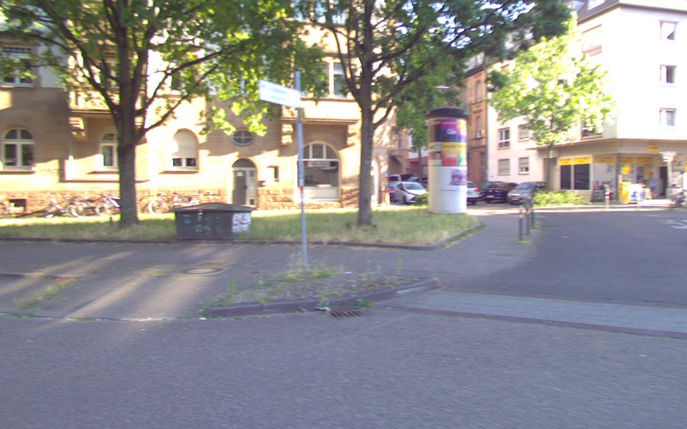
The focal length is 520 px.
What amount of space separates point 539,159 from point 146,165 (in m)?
28.9

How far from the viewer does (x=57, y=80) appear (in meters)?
24.3

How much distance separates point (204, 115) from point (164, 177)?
19.0ft

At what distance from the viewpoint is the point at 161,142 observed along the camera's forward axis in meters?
25.7

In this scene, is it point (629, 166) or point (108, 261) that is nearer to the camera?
point (108, 261)

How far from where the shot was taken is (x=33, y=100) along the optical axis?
24.2 m

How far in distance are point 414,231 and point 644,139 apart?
2465 cm

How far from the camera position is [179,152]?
26045 millimetres

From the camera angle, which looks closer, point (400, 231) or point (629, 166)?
point (400, 231)

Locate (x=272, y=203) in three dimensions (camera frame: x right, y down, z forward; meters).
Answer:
(-3.60, -0.56, 26.82)

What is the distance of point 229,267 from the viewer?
9.31m

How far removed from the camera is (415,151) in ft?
185

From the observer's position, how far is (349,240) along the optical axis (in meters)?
11.3

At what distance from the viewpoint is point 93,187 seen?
81.8ft

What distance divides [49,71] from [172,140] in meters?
5.88

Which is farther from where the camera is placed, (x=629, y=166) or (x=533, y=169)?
(x=533, y=169)

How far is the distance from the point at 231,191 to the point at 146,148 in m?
4.37

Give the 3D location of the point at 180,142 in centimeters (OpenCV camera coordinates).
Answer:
(-795, -347, 2601)

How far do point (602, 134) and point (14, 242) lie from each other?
32.0 m

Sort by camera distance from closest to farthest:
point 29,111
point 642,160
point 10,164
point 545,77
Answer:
point 29,111, point 10,164, point 545,77, point 642,160

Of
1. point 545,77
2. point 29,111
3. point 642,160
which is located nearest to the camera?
point 29,111

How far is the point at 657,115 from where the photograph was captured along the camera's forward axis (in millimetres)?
31759

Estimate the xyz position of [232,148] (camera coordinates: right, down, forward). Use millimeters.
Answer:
(-5504, -3248, 26295)
